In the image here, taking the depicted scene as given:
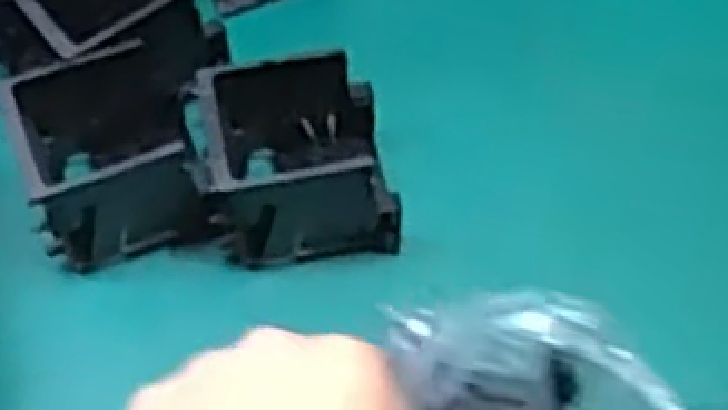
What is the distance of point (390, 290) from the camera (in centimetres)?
58.2

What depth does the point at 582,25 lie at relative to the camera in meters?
0.654

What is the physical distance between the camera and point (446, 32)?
65.1 cm

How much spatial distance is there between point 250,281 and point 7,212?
0.103m

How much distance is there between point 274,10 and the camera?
0.646 m

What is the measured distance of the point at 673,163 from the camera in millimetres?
620

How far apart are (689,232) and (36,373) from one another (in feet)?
0.897

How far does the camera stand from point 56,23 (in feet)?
1.861

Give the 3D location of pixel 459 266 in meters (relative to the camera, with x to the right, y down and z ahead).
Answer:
(0.039, 0.025, 0.591)

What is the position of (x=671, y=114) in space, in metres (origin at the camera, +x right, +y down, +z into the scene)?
(0.134, -0.040, 0.631)

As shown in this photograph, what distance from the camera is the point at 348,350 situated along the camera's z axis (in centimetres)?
42.5

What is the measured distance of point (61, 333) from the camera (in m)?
0.561

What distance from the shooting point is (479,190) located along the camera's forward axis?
612 millimetres

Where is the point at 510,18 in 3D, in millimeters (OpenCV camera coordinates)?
(67, -85, 656)

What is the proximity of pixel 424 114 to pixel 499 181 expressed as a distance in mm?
46

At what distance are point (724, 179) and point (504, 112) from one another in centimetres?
9.8
